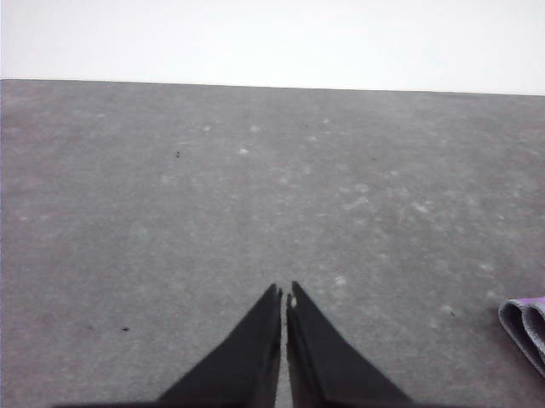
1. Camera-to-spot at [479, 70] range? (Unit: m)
~0.742 m
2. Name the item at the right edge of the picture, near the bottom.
A folded grey and purple cloth-like item
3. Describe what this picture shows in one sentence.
A mostly bare, speckled dark grey surface with a white background behind it, dark pointed gripper fingers at the bottom, and part of a folded grey and purple cloth-like item at the right edge.
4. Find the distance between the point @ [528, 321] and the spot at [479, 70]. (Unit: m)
~0.642 m
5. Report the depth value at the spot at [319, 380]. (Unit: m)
~0.074 m
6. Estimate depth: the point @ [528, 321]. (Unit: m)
~0.237 m
